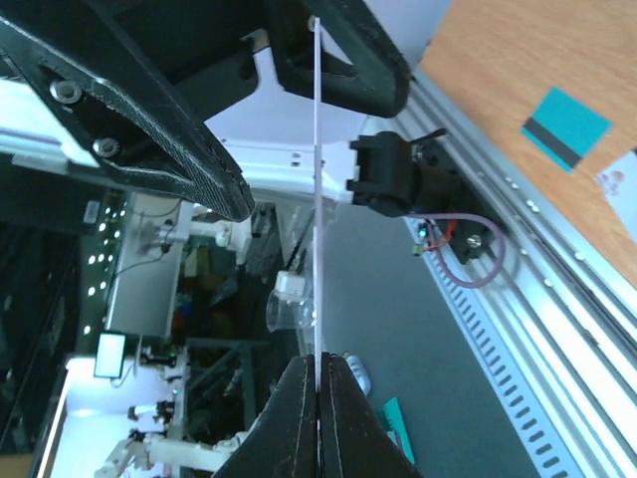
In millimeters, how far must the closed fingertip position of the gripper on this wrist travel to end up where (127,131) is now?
97

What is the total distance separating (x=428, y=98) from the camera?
59.4 centimetres

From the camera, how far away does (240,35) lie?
152 millimetres

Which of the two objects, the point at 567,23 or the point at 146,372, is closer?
the point at 567,23

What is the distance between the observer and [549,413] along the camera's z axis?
0.35 m

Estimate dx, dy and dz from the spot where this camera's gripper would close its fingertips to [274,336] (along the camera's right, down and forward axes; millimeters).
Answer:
(-308, 707, 2809)

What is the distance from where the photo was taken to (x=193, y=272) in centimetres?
373.0

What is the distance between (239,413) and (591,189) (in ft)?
10.22

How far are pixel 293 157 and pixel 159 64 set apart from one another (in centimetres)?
30.5

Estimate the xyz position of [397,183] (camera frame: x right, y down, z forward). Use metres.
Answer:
(0.090, -0.058, 0.433)

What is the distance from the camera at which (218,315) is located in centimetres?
363.2

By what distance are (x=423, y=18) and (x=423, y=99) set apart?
0.16 meters

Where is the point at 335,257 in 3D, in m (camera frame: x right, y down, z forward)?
(0.042, 0.044, 0.808)

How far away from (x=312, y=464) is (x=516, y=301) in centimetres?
39.8

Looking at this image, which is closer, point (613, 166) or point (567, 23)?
point (613, 166)

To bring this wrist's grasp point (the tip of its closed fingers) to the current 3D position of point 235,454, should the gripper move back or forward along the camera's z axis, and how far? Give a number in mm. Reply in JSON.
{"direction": "back", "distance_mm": 41}

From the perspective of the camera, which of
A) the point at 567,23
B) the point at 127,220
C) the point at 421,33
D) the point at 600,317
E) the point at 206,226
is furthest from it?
the point at 206,226

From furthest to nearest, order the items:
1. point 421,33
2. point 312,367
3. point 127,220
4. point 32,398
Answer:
1. point 32,398
2. point 127,220
3. point 421,33
4. point 312,367

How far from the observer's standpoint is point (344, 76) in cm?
12.7

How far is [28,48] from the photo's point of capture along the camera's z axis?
0.311 feet

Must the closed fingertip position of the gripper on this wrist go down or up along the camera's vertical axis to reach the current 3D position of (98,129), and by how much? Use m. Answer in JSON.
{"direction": "up", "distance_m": 0.068}

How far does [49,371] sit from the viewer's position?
3585mm

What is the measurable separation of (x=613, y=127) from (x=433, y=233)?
22.0 cm

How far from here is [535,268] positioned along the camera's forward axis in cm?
38.6

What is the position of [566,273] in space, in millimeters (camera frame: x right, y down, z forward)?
(233, 35, 360)

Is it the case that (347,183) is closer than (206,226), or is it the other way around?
(347,183)

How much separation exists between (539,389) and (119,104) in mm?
406
